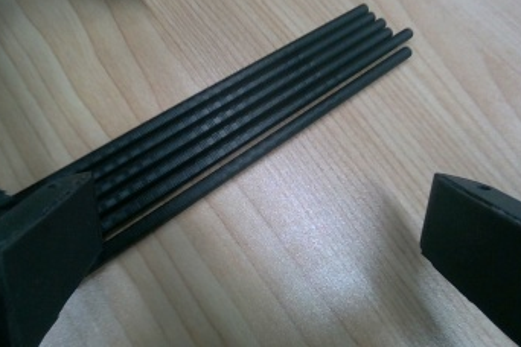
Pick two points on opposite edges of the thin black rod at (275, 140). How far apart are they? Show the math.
Real size: about 12.7 cm
Opposite edges: (102, 253), (410, 53)
Apparent size = sqrt((410 - 102)^2 + (253 - 53)^2) = 367 px
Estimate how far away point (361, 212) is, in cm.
10.4
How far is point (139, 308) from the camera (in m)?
0.095
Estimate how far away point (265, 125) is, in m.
0.111
